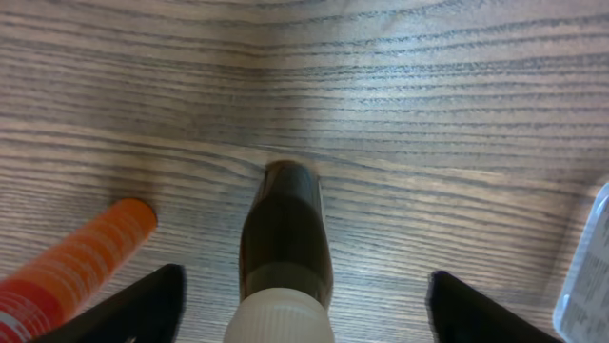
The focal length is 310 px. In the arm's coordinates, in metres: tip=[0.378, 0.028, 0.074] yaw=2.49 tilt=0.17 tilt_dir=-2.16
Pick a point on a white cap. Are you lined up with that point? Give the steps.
White cap: pixel (280, 320)
Going straight down, the gripper lands at: (302, 281)
Error right in the image ~ -0.004 m
Error up in the image ~ 0.006 m, after correcting for the viewing angle (in raw pixels, the point is below the landing spot)
Image right, in the arm's axes = (cos(yaw), sin(yaw)) = (cos(2.49), sin(2.49)) = (-0.795, 0.606)
Image up, in the arm's axes = (-sin(yaw), cos(yaw)) = (-0.606, -0.795)
Move = error right * image right + error up * image up = -0.004 * (-0.795, 0.606) + 0.006 * (-0.606, -0.795) = (0.000, -0.007) m
Target = tip + move = (0.378, 0.028) + (0.000, -0.007) = (0.378, 0.021) m
Distance to move = sqrt(0.000**2 + (-0.007)**2) = 0.007 m
Lined up (within 0.02 m)? 0.007 < 0.02, so yes
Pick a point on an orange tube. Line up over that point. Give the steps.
Orange tube: pixel (71, 272)
Going straight down, the gripper lands at: (302, 281)
Error right in the image ~ -0.092 m
Error up in the image ~ -0.015 m, after correcting for the viewing angle (in raw pixels, the point is above the landing spot)
Image right, in the arm's axes = (cos(yaw), sin(yaw)) = (cos(2.49), sin(2.49)) = (-0.795, 0.606)
Image up, in the arm's axes = (-sin(yaw), cos(yaw)) = (-0.606, -0.795)
Move = error right * image right + error up * image up = -0.092 * (-0.795, 0.606) + (-0.015) * (-0.606, -0.795) = (0.082, -0.044) m
Target = tip + move = (0.378, 0.028) + (0.082, -0.044) = (0.460, -0.016) m
Distance to move = sqrt(0.082**2 + (-0.044)**2) = 0.093 m
Lined up before moving (within 0.02 m)? 0.093 >= 0.02, so no
